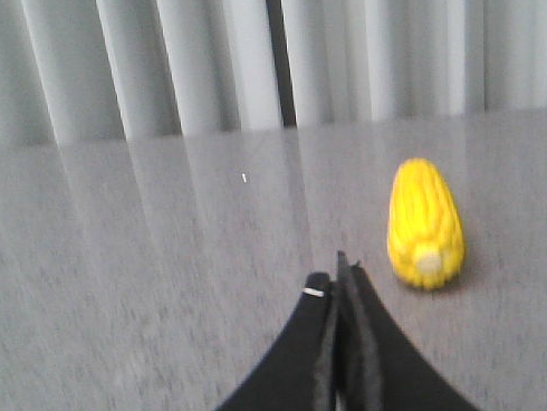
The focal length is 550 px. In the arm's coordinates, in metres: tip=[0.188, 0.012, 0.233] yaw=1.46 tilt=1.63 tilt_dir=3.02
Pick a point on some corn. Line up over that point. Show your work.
Corn: at (425, 239)
Spot straight below the gripper: below the image
Error right in the image ~ 0.044 m
Error up in the image ~ 0.216 m
Image right, in the arm's axes = (cos(yaw), sin(yaw)) = (cos(1.46), sin(1.46)) = (0.111, 0.994)
Image up, in the arm's axes = (-sin(yaw), cos(yaw)) = (-0.994, 0.111)
Move = error right * image right + error up * image up = 0.044 * (0.111, 0.994) + 0.216 * (-0.994, 0.111) = (-0.210, 0.068) m
Target = tip + move = (0.188, 0.012) + (-0.210, 0.068) = (-0.022, 0.080) m
Length of the move = sqrt((-0.210)**2 + 0.068**2) = 0.221 m
Lined up before the move (within 0.02 m)? 0.221 >= 0.02, so no
